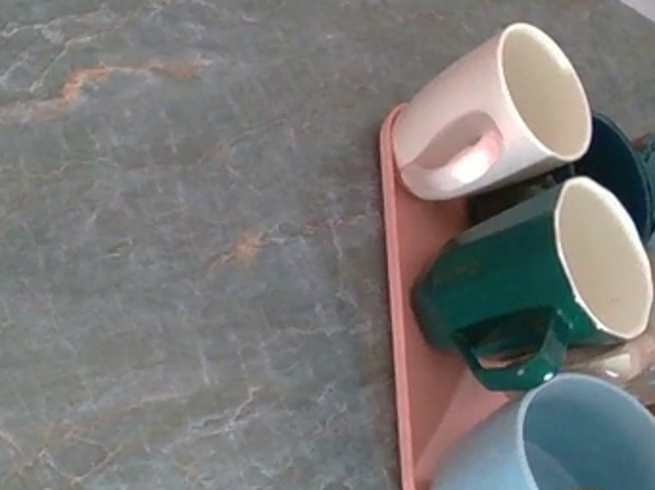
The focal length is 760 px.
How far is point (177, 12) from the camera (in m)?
0.404
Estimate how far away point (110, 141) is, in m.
0.355
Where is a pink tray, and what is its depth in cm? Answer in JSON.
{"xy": [444, 402], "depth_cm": 43.7}
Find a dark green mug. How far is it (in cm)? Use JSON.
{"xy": [546, 277], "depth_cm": 36.0}
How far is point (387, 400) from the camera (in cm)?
41.6
